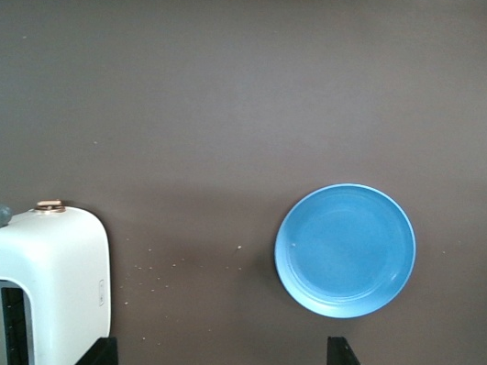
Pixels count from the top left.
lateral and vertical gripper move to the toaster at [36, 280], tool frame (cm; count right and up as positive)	[-21, -3]
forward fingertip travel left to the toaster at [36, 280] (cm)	21
